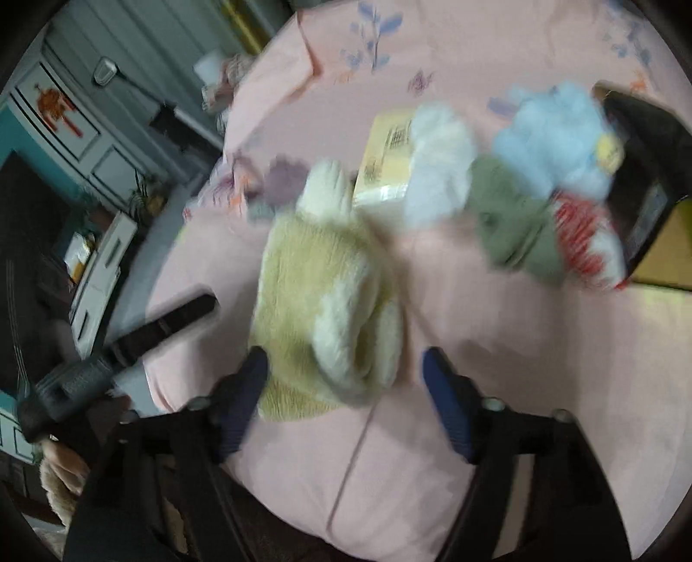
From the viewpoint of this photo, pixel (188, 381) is 22.6 cm away.
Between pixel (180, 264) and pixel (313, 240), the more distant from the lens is pixel (180, 264).
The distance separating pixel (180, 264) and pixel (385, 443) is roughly 35.3 cm.
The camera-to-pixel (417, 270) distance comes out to 19.0 cm.
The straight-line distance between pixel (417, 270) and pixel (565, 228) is 11.1 cm.
